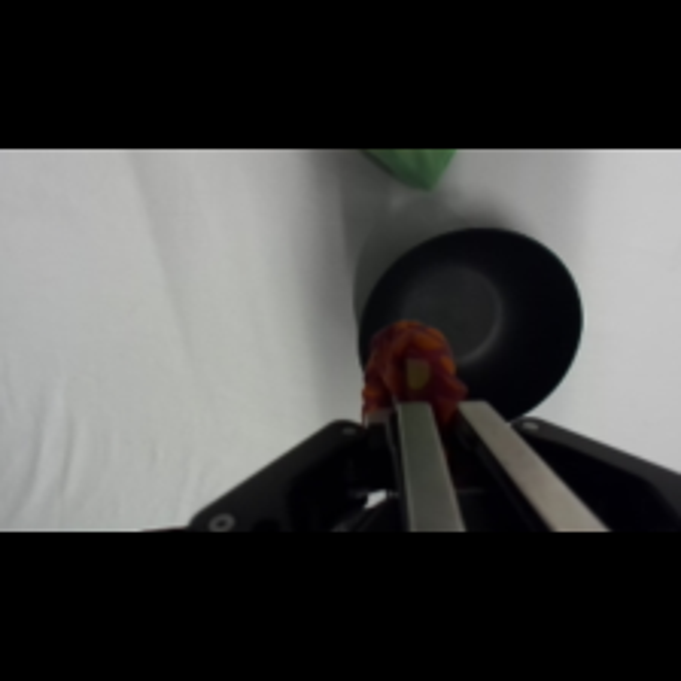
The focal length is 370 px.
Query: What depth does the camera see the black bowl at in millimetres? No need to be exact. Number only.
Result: 338
